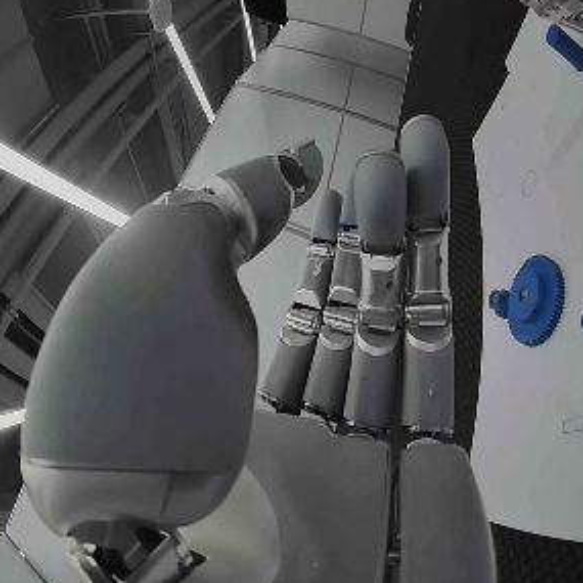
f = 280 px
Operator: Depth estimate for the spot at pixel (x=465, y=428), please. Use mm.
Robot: 252 mm
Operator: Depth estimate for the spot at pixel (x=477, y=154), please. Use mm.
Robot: 337 mm
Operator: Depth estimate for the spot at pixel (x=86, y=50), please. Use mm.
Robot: 1554 mm
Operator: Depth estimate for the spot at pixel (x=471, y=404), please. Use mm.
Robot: 256 mm
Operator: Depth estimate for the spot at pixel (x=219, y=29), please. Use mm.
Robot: 2746 mm
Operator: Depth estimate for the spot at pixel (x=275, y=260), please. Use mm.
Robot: 1171 mm
